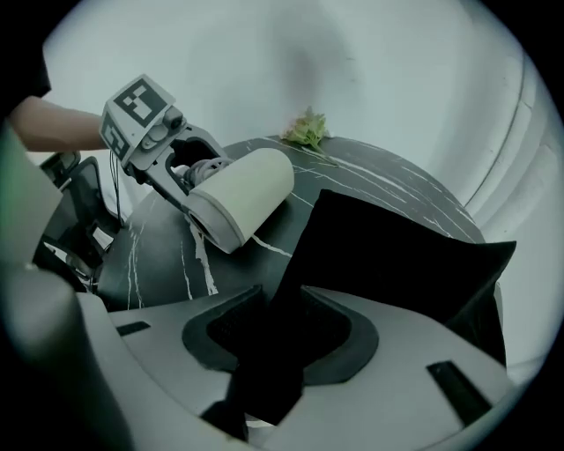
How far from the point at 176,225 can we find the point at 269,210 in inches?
5.98

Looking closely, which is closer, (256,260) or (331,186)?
(256,260)

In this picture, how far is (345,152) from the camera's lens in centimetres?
31.3

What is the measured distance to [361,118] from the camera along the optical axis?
366 millimetres

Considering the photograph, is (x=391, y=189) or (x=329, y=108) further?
(x=329, y=108)

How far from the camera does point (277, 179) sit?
0.453 ft

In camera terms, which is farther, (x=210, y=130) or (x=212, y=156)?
(x=210, y=130)

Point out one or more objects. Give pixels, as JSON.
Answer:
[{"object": "bag", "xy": [397, 256]}, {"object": "black cloth", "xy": [265, 353]}]

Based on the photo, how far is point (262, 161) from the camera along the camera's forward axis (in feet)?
0.436

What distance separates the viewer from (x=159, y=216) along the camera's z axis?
7.40 inches

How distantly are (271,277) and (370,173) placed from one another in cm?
28.0

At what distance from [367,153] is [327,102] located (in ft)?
0.756

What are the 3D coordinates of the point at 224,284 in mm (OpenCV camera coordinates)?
(-56, 59, 117)

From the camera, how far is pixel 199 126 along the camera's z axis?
15.05 inches

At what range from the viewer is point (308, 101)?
1.143 feet

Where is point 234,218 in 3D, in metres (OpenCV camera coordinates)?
(-0.038, -0.004, 0.102)

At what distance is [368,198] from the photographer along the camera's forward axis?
18.7 cm

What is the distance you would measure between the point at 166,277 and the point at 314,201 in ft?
0.706
